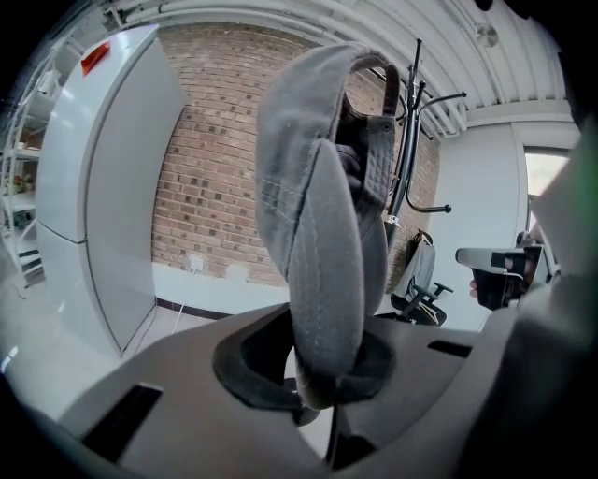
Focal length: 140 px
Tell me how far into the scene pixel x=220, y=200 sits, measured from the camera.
Around 795 mm

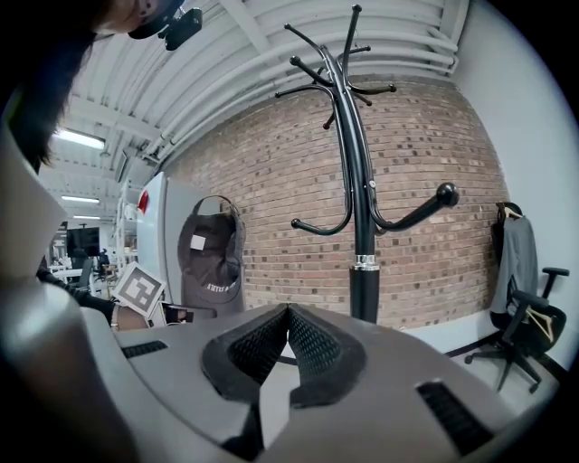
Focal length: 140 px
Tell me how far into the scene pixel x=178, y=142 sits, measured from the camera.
Around 1279 mm

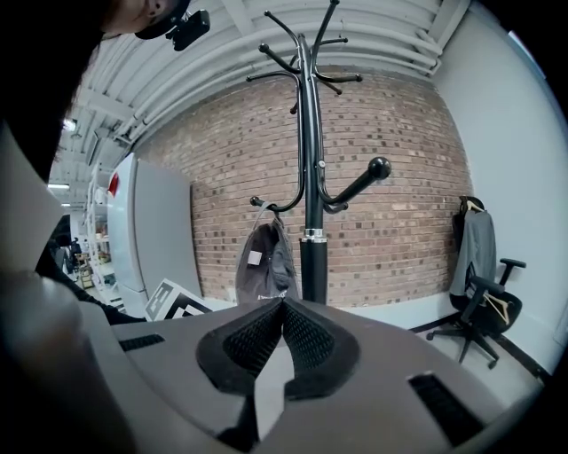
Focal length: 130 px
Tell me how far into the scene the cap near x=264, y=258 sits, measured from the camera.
Around 309 mm

